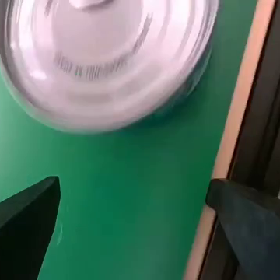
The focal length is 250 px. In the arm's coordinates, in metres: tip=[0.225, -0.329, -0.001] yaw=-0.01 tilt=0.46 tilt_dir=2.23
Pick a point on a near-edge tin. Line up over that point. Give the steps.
Near-edge tin: pixel (106, 54)
Where the gripper would land: (139, 185)
Error right in the image ≈ -0.002 m
Error up in the image ≈ 0.047 m
Image right, in the arm's axes = (cos(yaw), sin(yaw)) = (cos(-0.01), sin(-0.01)) = (1.000, -0.010)
Image up, in the arm's axes = (-sin(yaw), cos(yaw)) = (0.010, 1.000)
Move = error right × image right + error up × image up = -0.002 × (1.000, -0.010) + 0.047 × (0.010, 1.000) = (-0.002, 0.047) m
Goal = tip + move = (0.225, -0.329) + (-0.002, 0.047) = (0.223, -0.282) m
Length of the move = √((-0.002)² + 0.047²) = 0.047 m
Lined up to begin with (within 0.02 m)? 0.047 ≥ 0.02, so no
